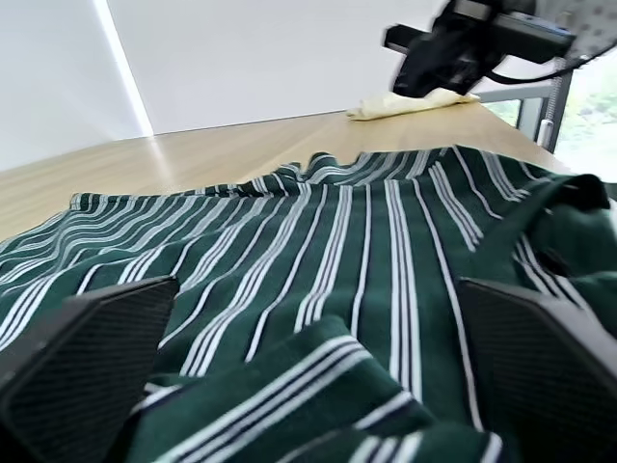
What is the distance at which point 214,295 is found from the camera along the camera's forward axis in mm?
142

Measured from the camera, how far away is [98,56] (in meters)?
0.780

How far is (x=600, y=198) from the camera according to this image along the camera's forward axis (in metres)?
0.137

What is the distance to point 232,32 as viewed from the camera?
0.735 m

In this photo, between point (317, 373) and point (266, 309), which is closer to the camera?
point (317, 373)

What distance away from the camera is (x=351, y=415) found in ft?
0.275

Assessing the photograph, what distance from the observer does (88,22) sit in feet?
2.437

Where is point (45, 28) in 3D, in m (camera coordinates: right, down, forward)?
(-0.624, -0.520, 0.659)

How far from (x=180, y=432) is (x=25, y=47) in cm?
95.9

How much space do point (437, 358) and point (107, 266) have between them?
178 millimetres

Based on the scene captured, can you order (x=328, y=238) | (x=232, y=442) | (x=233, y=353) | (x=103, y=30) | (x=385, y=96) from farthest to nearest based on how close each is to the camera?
(x=103, y=30)
(x=385, y=96)
(x=328, y=238)
(x=233, y=353)
(x=232, y=442)

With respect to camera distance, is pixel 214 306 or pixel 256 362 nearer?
pixel 256 362

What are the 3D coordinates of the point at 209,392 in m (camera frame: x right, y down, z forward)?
(-0.031, 0.042, 0.087)

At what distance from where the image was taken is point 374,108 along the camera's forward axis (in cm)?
54.2

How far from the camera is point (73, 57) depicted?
28.48 inches

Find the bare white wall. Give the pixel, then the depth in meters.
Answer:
[271,59], 0.747 meters

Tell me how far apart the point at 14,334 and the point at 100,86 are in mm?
928

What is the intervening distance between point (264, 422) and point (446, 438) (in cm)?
4.9
